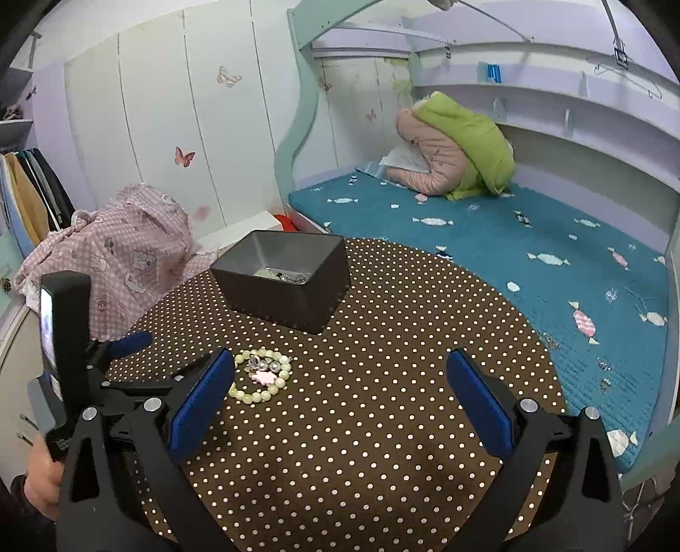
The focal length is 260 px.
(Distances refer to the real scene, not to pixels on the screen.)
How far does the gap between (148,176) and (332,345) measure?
1.48 meters

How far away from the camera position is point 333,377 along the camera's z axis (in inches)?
8.93

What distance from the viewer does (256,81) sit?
112.5 centimetres

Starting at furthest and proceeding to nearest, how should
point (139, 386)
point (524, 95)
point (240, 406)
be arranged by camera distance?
1. point (524, 95)
2. point (240, 406)
3. point (139, 386)

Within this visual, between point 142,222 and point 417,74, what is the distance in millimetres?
2005

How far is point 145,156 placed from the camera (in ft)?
3.36

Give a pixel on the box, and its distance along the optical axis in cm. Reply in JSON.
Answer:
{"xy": [282, 271], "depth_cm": 37.6}

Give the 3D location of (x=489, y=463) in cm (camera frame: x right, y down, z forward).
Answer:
(11.0, 13.7, 13.2)

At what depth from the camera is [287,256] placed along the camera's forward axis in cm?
35.7

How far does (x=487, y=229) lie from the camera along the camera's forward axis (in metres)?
0.91

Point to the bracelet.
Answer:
(261, 375)

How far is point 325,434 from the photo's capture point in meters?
0.18

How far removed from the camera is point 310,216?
1.30 meters

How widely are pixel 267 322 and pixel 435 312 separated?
0.19m

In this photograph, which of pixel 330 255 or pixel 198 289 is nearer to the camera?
pixel 330 255

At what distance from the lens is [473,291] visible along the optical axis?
282 mm

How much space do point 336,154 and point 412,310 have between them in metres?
1.55

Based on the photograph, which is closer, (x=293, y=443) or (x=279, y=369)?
(x=293, y=443)

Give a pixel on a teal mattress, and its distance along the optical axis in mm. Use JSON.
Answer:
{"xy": [510, 237], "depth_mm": 847}

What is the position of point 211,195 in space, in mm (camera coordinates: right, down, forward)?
(-743, -472, 1341)
